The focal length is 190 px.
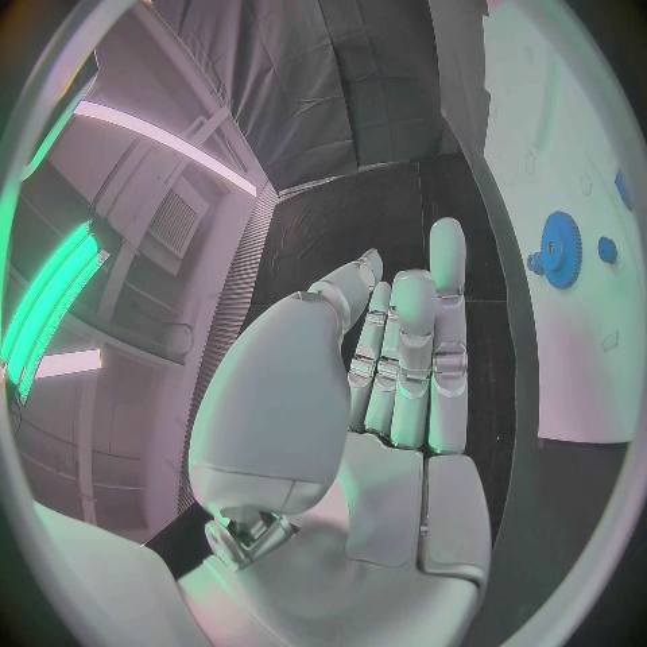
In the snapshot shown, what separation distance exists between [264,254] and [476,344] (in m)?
1.33

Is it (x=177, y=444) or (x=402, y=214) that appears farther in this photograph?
(x=177, y=444)

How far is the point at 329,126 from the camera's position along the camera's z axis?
91.0cm

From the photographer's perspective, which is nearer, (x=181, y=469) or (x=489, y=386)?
(x=489, y=386)

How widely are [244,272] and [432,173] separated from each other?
1397mm

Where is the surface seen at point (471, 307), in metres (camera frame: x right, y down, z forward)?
(0.608, -0.055, 0.636)

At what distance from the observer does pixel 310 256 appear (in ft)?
3.42

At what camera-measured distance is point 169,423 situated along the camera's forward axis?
3.780 ft

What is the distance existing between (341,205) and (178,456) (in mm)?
1999

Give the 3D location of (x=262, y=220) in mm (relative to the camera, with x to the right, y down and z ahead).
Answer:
(-563, -719, 1433)

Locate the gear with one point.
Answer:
(561,245)

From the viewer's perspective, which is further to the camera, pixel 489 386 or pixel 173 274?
pixel 173 274

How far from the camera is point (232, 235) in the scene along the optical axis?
159.9 centimetres

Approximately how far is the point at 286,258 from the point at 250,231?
2.078ft

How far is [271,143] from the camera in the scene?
1045 millimetres

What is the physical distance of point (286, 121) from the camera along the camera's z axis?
0.91 metres

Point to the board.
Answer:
(566, 162)

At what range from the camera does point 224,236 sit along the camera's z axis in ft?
5.40

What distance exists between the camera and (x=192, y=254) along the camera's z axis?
159.3cm
